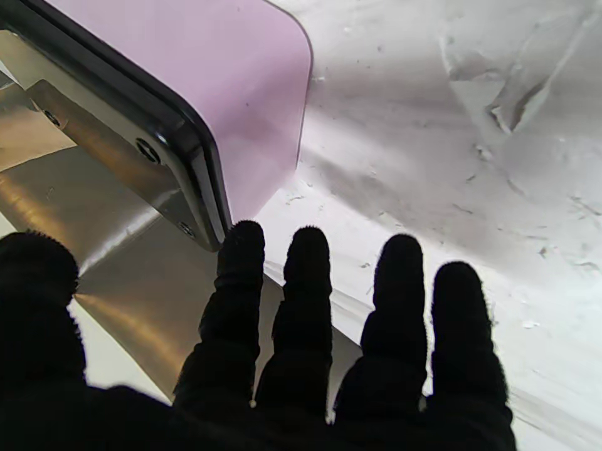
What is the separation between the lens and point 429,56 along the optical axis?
0.382 feet

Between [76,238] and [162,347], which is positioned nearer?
[162,347]

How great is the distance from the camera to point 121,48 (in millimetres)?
116

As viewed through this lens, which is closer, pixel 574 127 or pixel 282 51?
pixel 574 127

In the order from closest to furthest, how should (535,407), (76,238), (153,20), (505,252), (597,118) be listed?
(597,118) < (153,20) < (505,252) < (535,407) < (76,238)

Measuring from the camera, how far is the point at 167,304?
16.93 inches

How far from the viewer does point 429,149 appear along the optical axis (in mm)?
143

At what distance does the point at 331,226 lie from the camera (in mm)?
243

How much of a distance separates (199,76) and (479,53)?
0.291 feet

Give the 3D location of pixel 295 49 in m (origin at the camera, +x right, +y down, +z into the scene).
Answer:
(-0.002, -0.070, 0.137)

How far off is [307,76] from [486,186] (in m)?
0.09

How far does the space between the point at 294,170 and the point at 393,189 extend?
0.06 metres

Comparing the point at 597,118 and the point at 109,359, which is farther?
the point at 109,359

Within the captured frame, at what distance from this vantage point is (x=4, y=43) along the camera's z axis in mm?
144

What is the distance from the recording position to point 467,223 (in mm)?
160

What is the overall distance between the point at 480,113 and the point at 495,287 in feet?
0.33

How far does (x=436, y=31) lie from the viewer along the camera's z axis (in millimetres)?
109

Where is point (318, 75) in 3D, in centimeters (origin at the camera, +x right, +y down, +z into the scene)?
(0.8, -6.5, 15.1)

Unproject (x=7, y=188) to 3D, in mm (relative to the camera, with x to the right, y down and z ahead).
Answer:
(-460, -59, 508)

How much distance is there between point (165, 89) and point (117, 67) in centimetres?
2.1

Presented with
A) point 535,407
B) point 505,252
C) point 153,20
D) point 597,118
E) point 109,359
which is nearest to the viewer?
point 597,118

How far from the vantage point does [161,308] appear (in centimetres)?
42.7

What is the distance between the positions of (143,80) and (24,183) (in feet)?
1.84
